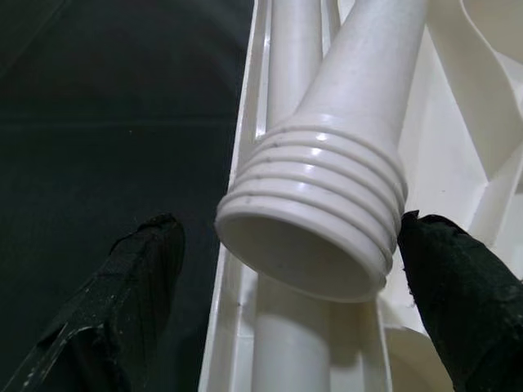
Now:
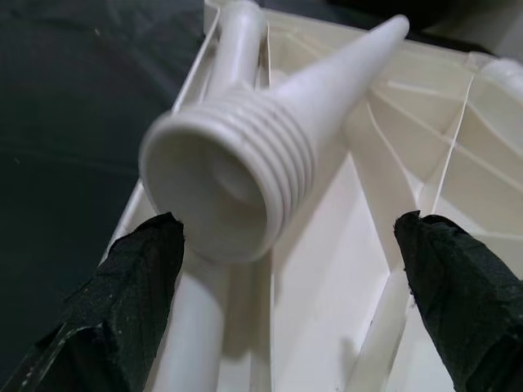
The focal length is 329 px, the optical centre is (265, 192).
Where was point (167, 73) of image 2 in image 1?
[214, 20]
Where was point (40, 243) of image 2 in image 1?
[148, 208]
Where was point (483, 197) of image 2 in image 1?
out of view
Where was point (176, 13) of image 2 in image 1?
out of view
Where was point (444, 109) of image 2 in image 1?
out of view
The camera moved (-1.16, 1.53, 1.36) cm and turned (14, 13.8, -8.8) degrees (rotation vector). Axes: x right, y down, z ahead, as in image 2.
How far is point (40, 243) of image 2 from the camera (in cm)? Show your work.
Match in image 1: (148, 208)
Lens distortion: small
Without the rotation = (148, 208) rotated by (-14, -13.8, 8.8) degrees = (33, 270)
Disparity in y = 270 − 243 = 27 px
Pixels from centre = 270 − 192 = 78 px
Depth = (focal length × move down − pixels from centre × move ahead) ÷ disparity = (329 × 1.53 − 78 × 1.36) ÷ 27 = (503.37 − 106.08) ÷ 27 = 397.29 ÷ 27 = 14.7 cm
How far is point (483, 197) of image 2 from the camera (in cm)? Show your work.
Match in image 1: out of view, so can't triangulate
Estimated depth ≈ 20.5 cm
